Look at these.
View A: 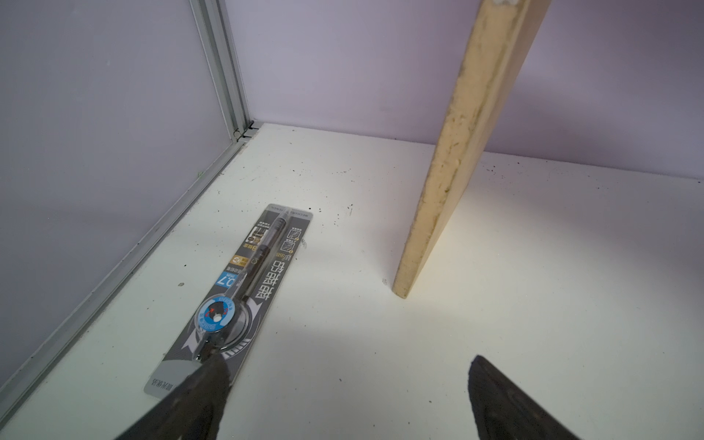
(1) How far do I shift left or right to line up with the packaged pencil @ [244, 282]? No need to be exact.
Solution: 94 mm left
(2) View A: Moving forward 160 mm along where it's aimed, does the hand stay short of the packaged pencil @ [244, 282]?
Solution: no
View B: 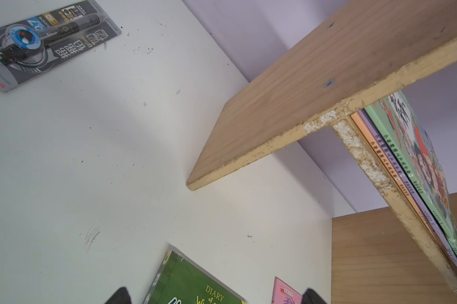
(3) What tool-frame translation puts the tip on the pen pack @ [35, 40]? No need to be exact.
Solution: 202 mm left, 89 mm up and 228 mm forward
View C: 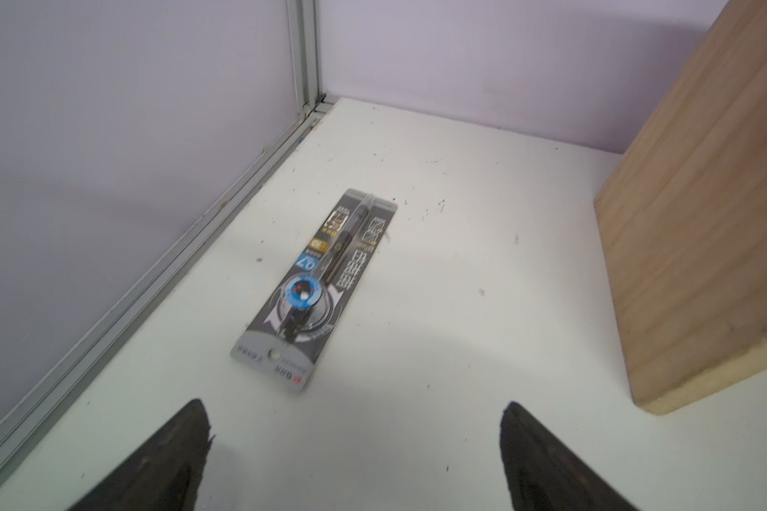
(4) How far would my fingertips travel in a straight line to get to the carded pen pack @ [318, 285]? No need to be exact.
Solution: 141 mm
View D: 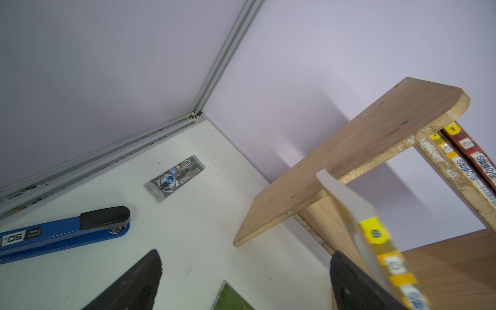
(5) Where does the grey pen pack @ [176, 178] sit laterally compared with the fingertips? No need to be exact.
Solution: 186 mm left
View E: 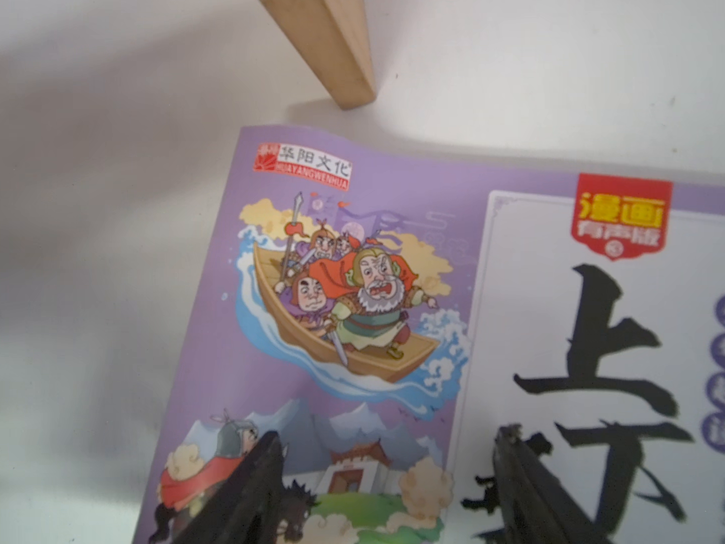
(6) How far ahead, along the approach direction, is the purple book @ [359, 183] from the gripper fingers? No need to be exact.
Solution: 49 mm
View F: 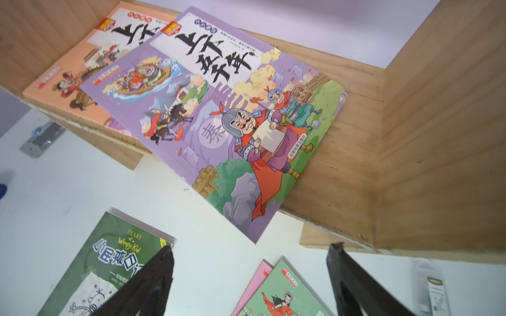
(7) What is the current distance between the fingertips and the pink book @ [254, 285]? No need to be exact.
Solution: 260 mm
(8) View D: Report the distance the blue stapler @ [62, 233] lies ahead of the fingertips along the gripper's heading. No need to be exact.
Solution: 115 mm
